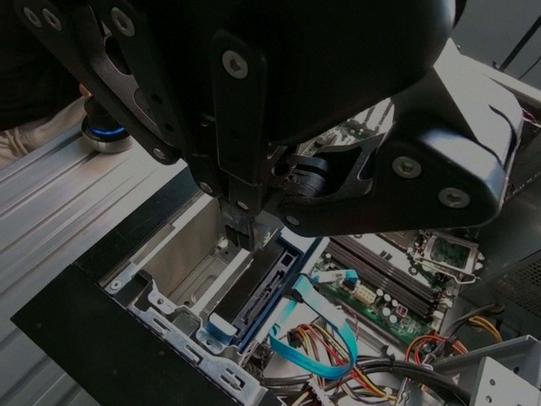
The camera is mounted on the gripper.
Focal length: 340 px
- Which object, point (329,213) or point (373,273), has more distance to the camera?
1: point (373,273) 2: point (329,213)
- 1: point (373,273)
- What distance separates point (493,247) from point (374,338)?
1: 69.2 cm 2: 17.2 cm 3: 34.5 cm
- 2: 17.2 cm
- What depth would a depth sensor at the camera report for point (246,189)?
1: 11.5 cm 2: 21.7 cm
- 1: 11.5 cm
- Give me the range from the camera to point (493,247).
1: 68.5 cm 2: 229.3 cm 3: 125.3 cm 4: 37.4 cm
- 4: 37.4 cm
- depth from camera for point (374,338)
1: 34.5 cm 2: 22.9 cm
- 1: 34.5 cm
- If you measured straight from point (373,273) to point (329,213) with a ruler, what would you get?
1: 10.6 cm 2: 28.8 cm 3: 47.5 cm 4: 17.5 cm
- 2: 28.8 cm
